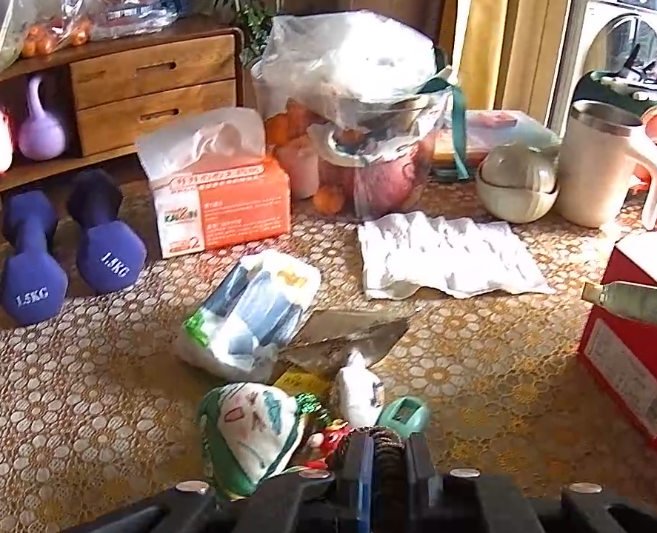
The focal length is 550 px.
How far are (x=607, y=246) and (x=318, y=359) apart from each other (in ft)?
1.282

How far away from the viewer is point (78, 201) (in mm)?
540

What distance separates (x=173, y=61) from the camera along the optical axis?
4.986 ft

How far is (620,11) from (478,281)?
183.8 cm

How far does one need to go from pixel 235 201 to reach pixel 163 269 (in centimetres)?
9.4

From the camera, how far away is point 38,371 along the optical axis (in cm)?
40.1

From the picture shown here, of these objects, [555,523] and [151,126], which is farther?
[151,126]

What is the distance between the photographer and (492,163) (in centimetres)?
57.7

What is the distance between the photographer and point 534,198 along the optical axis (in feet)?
1.839

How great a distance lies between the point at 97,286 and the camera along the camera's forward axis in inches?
18.54

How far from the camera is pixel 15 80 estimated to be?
4.583 ft

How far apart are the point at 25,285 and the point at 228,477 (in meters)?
0.274

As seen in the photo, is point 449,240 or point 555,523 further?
point 449,240

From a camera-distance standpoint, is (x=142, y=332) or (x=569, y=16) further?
(x=569, y=16)

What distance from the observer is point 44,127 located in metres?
1.440

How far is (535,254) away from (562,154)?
137 millimetres

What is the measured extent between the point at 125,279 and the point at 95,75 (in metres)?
1.198

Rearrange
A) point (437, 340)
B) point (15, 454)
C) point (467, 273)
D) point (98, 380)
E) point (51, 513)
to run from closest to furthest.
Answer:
1. point (51, 513)
2. point (15, 454)
3. point (98, 380)
4. point (437, 340)
5. point (467, 273)

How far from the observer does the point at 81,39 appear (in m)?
1.440

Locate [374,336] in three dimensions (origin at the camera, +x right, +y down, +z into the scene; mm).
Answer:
(30, 46, 362)

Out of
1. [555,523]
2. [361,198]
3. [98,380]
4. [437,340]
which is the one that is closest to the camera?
[555,523]

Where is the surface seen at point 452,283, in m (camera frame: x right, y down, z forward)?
(0.112, 0.015, 0.495)

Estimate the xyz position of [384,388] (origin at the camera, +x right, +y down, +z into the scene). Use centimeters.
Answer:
(4.0, 8.8, 39.6)
